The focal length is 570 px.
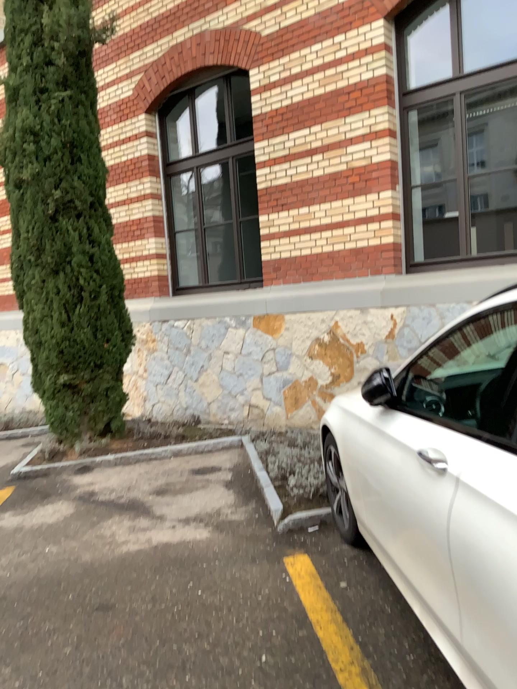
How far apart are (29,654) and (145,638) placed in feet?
1.69

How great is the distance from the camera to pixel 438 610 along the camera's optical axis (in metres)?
1.85

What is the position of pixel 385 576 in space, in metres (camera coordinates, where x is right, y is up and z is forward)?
(0.64, -1.20, 2.87)

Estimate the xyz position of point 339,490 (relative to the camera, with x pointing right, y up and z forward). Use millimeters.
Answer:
(466, -870, 3246)

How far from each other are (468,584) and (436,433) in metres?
0.51

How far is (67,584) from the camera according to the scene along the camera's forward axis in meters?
3.21

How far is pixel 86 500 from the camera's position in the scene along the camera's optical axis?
182 inches

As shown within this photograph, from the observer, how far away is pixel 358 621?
8.40 ft

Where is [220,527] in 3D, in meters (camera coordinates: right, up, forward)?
(-0.25, -1.28, 3.84)

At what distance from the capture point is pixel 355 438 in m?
2.78

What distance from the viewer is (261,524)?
12.5 ft

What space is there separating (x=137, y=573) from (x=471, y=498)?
2.33 m

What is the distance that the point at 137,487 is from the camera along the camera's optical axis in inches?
192

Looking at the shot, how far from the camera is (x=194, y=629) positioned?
2.63m

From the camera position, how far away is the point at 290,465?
172 inches
